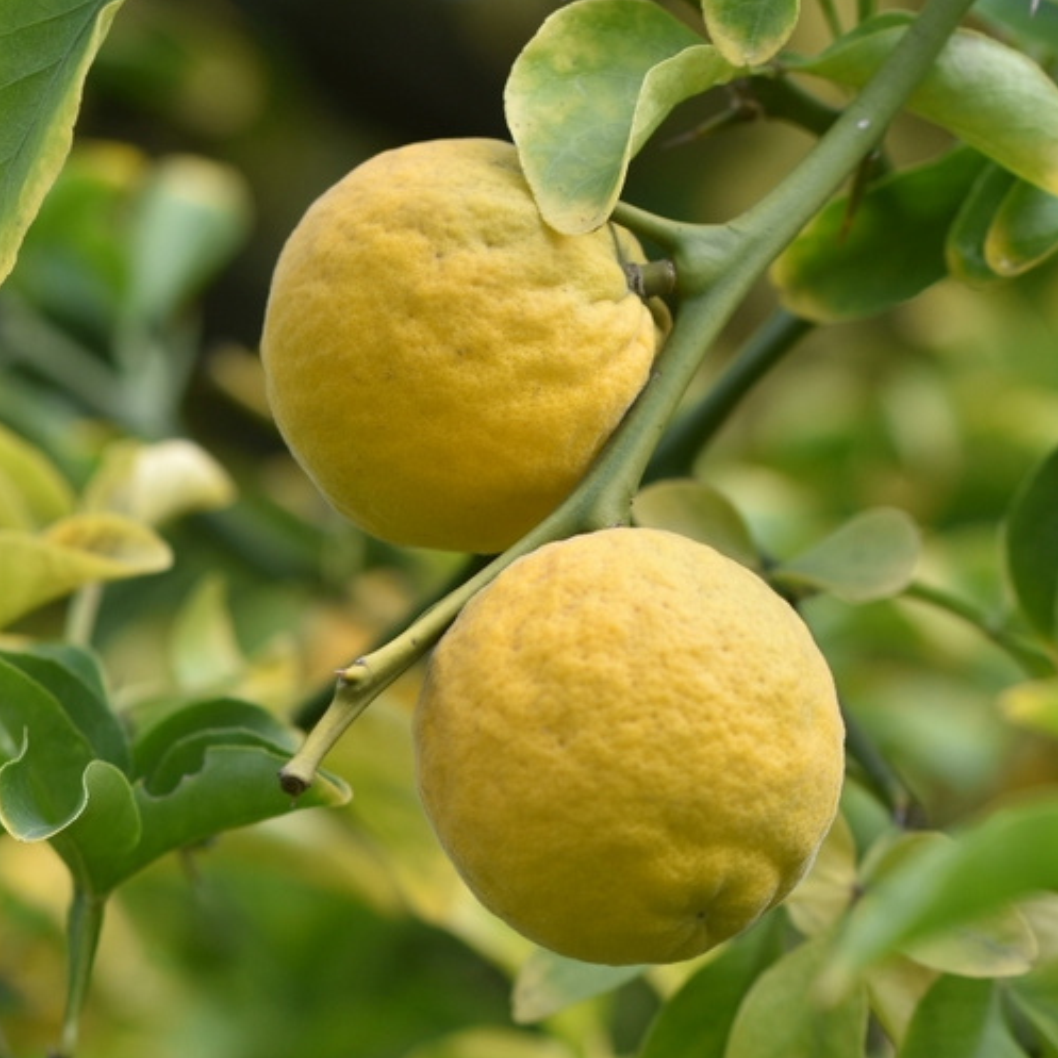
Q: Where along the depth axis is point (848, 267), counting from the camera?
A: 0.374 metres
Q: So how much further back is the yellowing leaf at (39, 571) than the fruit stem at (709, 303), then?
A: 0.097 metres
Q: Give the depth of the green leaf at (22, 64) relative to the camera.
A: 0.320 metres
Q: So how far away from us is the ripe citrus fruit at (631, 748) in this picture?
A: 0.292 metres
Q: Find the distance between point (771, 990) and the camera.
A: 0.358 metres
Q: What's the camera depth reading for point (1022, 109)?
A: 0.335 metres
